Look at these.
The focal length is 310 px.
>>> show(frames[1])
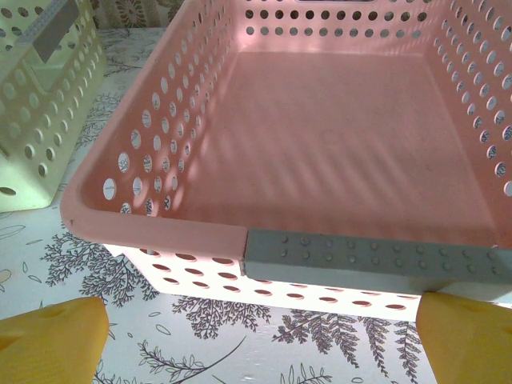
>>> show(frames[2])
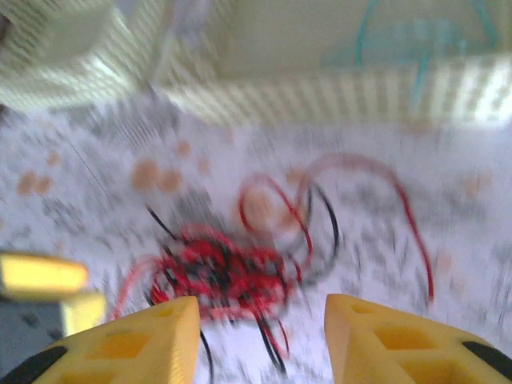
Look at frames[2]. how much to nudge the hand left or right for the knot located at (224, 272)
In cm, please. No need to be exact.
left: 3cm
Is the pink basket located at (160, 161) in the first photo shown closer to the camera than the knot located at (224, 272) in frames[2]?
yes
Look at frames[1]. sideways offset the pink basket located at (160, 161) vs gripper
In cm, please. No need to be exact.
left: 5cm
